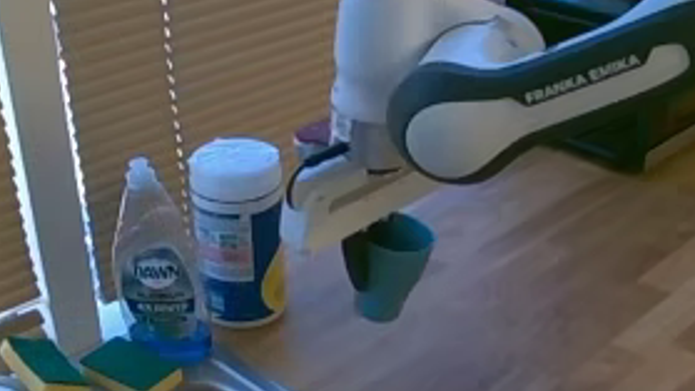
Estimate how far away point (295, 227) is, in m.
0.901
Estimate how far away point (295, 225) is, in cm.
90.0
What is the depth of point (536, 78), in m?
0.707
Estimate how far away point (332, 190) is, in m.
0.886
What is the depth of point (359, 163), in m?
0.891
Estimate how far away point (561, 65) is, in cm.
69.9
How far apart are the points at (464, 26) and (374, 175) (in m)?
0.165
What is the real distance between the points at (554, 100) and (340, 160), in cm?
23.7
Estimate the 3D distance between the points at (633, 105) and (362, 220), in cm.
30.7
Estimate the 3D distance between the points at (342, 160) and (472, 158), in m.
0.177
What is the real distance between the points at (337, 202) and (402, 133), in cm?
15.8
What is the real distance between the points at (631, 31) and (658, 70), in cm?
3.4
